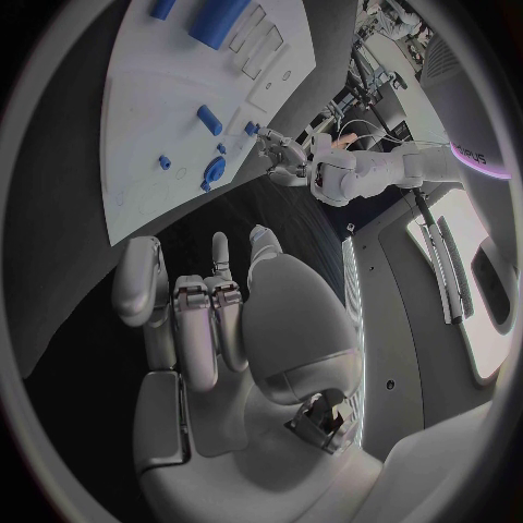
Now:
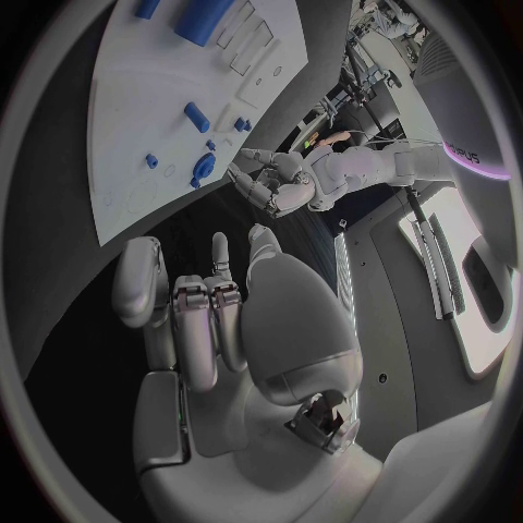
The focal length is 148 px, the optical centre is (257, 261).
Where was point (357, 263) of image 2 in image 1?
[366, 267]
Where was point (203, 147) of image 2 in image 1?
[214, 150]
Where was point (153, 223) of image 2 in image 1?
[164, 225]
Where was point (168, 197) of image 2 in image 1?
[179, 200]
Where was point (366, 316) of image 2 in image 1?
[374, 321]
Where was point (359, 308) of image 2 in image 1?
[366, 312]
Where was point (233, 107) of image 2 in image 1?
[244, 111]
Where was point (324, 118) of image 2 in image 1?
[330, 121]
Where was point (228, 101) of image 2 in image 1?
[239, 105]
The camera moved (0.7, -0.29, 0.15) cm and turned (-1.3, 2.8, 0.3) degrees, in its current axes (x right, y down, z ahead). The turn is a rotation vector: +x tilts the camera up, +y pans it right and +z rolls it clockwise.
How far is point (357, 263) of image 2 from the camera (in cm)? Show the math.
In image 1: (366, 267)
Lens distortion: too large to triangulate
Depth ~ 282.5 cm
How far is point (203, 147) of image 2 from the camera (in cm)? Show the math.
In image 1: (214, 150)
Lens distortion: too large to triangulate
Depth ~ 24.6 cm
